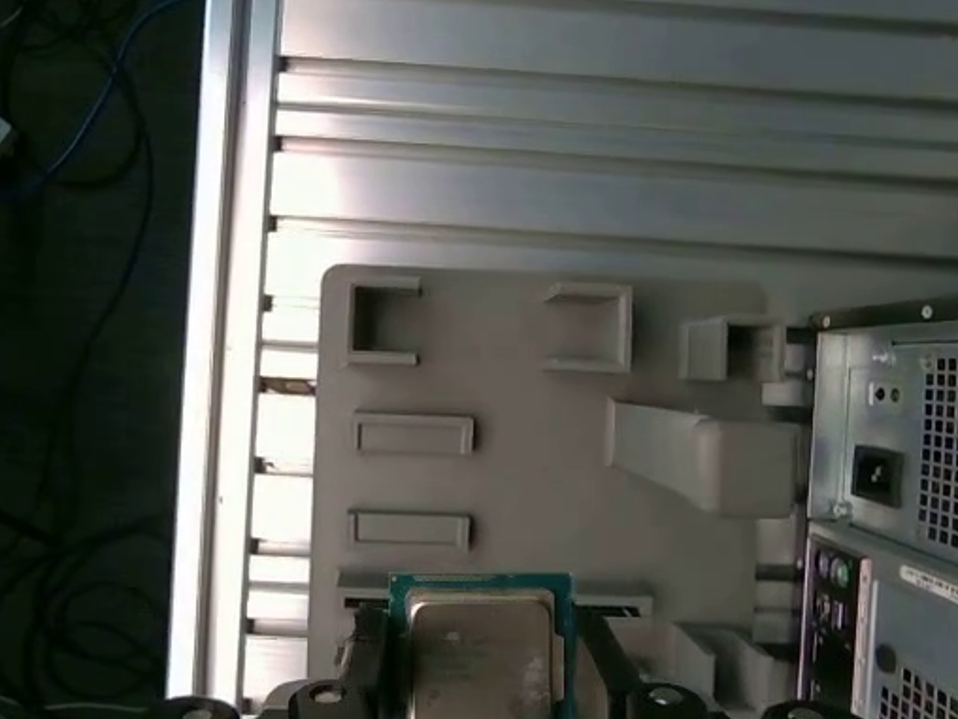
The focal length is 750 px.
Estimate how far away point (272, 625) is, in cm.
36.9
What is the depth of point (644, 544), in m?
0.36
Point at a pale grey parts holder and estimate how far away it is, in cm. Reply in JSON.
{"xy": [732, 346], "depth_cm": 35.5}
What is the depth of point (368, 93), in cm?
36.9
